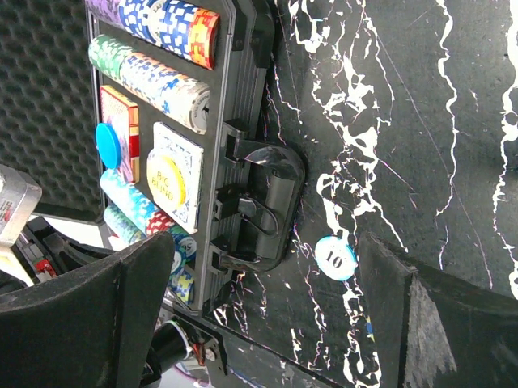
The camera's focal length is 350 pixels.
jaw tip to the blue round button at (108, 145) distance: 28.6 centimeters
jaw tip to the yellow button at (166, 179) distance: 18.6 centimeters
